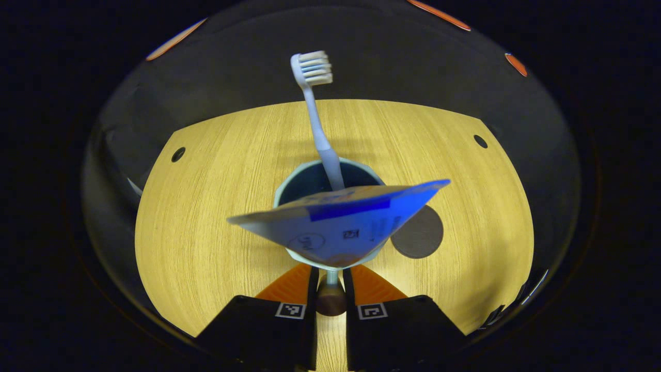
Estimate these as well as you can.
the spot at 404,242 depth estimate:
9 in
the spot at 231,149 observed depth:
12 in
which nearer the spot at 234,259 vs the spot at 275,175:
the spot at 234,259
